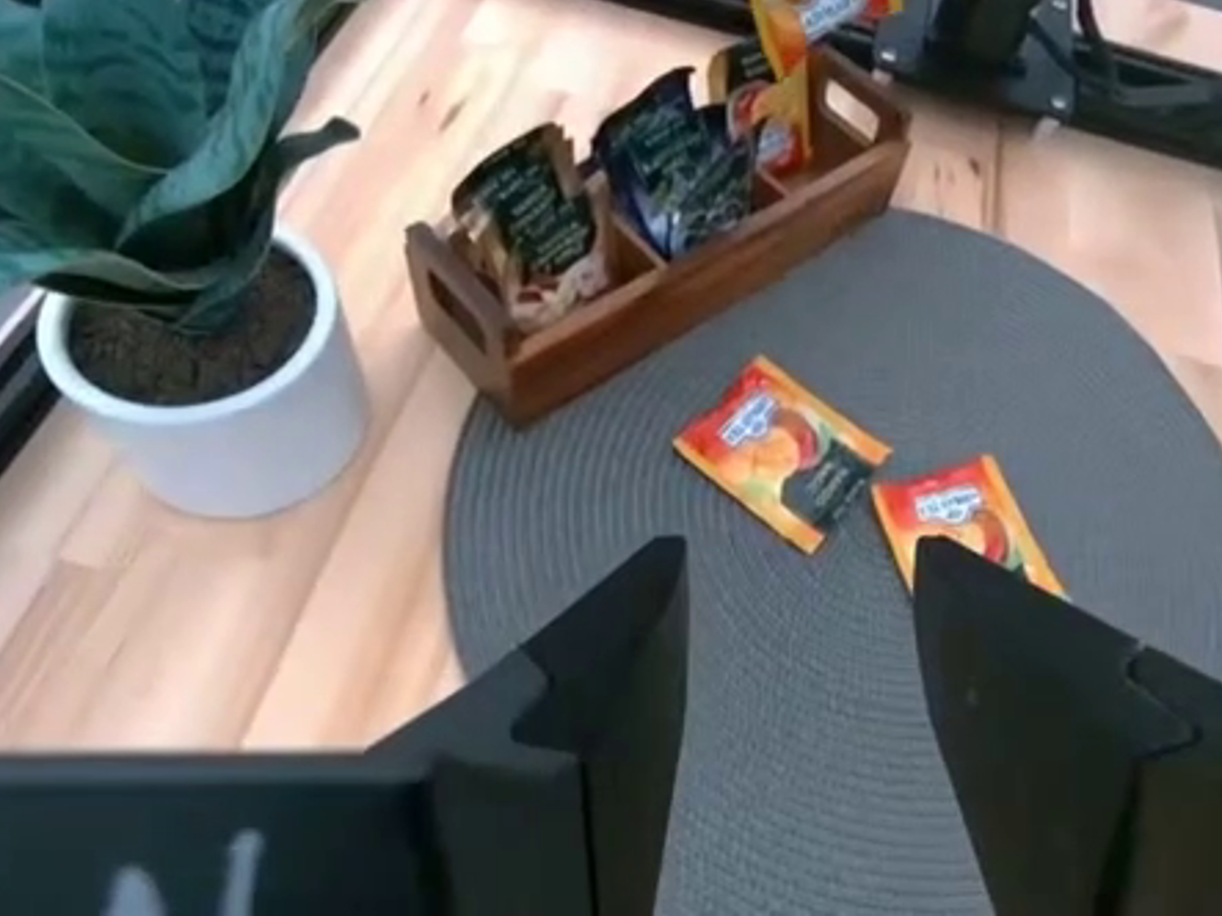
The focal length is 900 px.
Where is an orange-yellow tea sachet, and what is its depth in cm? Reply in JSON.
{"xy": [787, 456], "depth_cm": 39.4}
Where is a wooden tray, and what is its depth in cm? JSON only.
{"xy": [531, 368], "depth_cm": 35.5}
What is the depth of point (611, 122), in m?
0.384
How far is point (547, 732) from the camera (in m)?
0.061
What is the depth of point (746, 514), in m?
0.382
